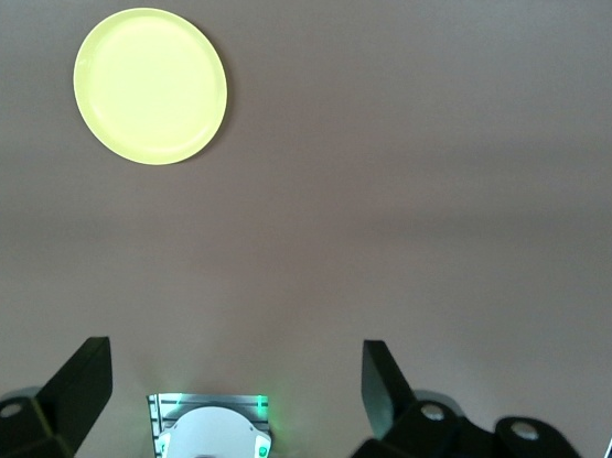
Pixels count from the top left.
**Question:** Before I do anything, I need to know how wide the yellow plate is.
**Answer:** 188 millimeters

